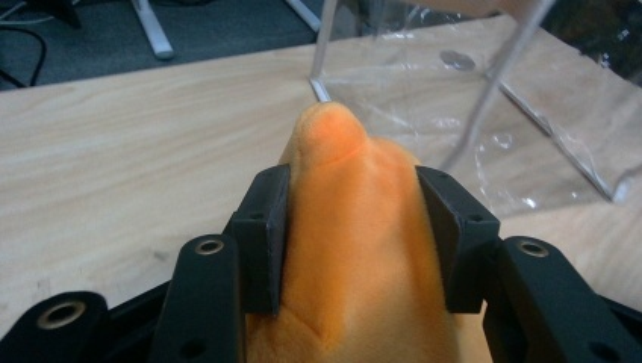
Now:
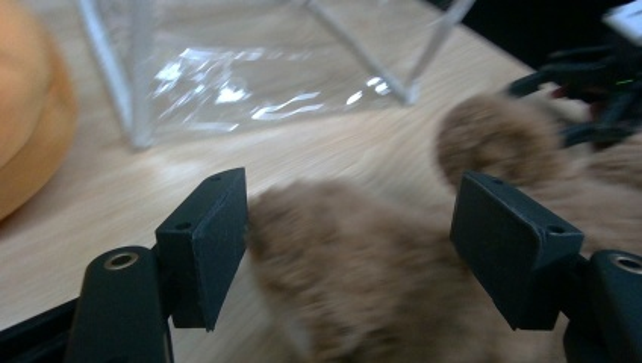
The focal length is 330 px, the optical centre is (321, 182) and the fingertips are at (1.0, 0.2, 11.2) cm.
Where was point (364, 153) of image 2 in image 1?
[577, 258]
